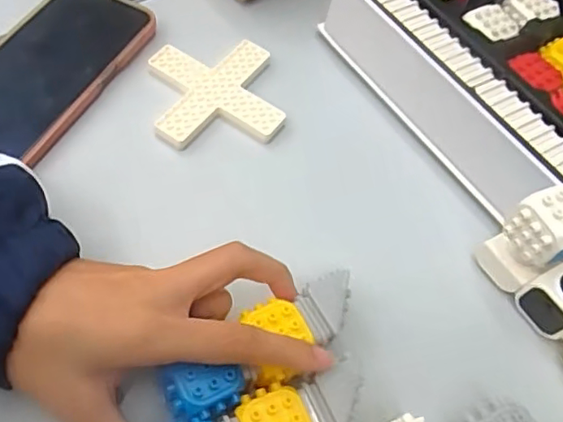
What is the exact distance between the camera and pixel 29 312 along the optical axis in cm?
23.5

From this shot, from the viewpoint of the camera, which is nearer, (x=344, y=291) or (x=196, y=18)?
(x=344, y=291)

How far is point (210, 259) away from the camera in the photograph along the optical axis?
26.8 cm

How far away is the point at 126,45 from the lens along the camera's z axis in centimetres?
38.2

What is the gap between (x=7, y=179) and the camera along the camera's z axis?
271 mm

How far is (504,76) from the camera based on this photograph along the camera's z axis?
36.6cm

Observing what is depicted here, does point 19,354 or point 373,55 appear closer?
point 19,354

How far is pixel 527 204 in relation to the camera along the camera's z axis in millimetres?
301

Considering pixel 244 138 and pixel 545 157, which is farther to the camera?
pixel 244 138

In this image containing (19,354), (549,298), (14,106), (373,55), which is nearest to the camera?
(19,354)

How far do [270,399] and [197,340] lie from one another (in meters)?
0.045

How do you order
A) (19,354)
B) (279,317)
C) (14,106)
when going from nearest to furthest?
(19,354) < (279,317) < (14,106)

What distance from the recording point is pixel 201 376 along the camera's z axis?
0.253 meters

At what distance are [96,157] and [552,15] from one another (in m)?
0.323

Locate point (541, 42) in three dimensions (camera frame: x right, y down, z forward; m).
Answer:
(0.170, -0.113, 0.399)

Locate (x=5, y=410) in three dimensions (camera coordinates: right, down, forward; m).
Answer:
(-0.135, 0.097, 0.262)

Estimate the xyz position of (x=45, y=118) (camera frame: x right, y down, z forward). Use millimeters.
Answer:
(-155, -60, 351)

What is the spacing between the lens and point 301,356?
10.35 inches

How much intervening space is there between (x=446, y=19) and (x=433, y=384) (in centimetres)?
23.0

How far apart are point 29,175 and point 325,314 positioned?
0.169m

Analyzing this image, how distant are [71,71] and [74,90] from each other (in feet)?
0.043

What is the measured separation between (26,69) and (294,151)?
0.185m

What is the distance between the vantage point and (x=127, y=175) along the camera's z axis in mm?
348
